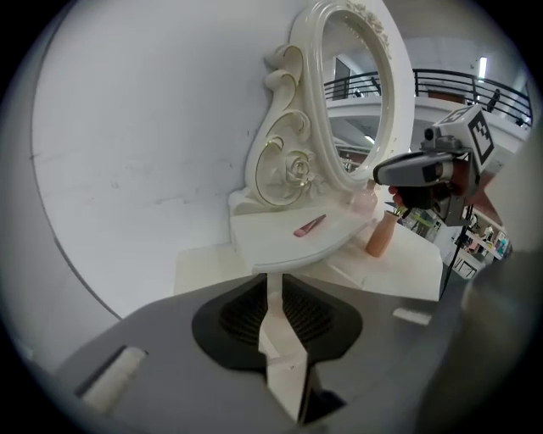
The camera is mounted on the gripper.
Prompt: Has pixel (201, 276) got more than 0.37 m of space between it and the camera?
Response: No

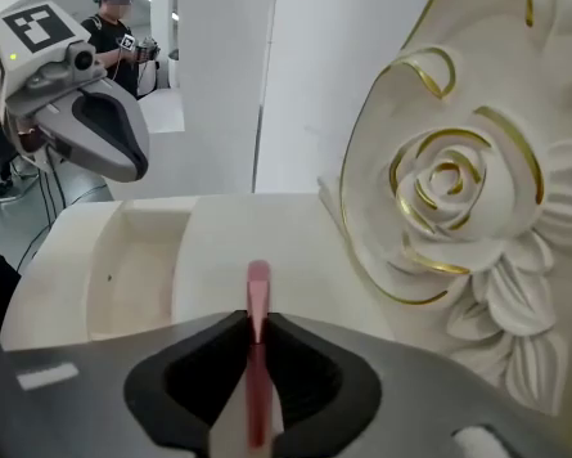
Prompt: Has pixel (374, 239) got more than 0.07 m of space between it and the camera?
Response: Yes

